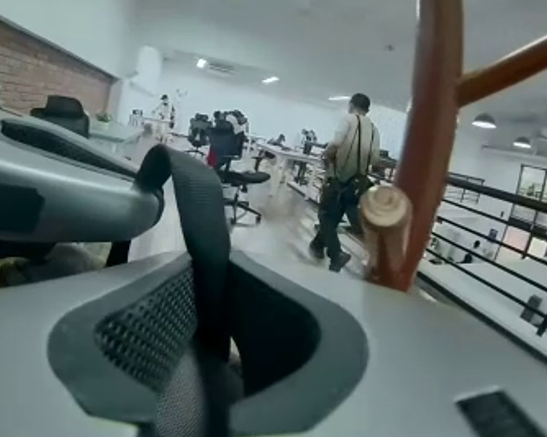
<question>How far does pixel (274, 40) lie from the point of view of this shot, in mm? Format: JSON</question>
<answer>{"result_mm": 3519}</answer>
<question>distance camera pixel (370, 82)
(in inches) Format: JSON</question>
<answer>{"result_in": 170.6}</answer>
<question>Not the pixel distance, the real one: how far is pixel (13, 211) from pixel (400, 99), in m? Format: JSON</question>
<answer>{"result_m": 5.704}</answer>
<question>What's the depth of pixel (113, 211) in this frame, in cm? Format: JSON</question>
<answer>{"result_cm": 8.9}</answer>
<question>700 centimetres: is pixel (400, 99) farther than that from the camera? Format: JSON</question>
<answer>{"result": false}</answer>
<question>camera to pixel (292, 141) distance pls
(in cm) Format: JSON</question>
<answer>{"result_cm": 524.5}</answer>
